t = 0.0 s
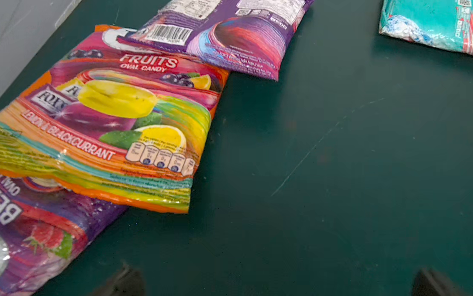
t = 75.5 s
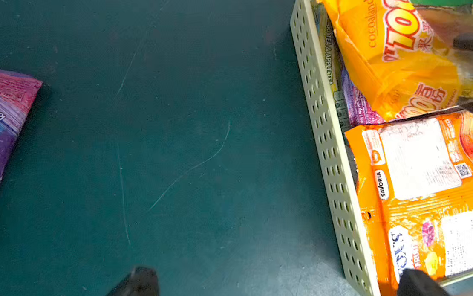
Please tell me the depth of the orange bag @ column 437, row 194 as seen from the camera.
Approximately 22.1 cm

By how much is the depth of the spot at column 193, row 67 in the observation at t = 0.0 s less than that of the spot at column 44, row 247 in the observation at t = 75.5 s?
3.9 cm

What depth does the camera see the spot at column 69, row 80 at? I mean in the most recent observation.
Approximately 29.8 cm

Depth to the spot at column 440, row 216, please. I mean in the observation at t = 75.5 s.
Approximately 22.0 cm

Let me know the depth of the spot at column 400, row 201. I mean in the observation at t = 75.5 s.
Approximately 22.3 cm

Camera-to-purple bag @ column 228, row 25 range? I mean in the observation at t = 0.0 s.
Approximately 24.7 cm

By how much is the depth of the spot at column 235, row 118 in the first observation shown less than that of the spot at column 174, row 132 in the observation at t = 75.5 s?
5.7 cm

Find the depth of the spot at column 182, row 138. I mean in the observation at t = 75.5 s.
Approximately 29.4 cm

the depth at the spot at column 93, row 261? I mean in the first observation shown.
Approximately 19.3 cm

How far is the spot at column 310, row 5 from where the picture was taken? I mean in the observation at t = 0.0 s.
Approximately 30.1 cm

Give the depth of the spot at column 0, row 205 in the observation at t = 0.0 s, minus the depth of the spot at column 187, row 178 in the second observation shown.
-10.0 cm

